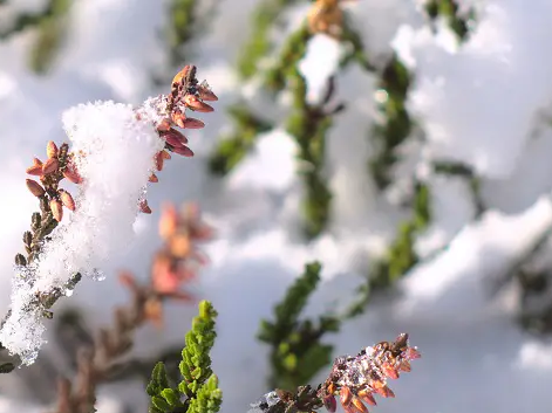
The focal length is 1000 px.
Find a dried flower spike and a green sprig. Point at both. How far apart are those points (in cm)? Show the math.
Dried flower spike: at (366, 376), depth ≈ 14.5 cm
Green sprig: at (188, 396), depth ≈ 14.9 cm
Offset across the image ≈ 2.6 cm
Depth offset = 14.9 − 14.5 = 0.4 cm
Distance = √(offset across the image² + depth offset²) = √(2.6² + 0.4²) = 2.6 cm
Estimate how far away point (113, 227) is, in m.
0.136
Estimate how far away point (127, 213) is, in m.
0.135
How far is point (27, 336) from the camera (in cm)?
14.1
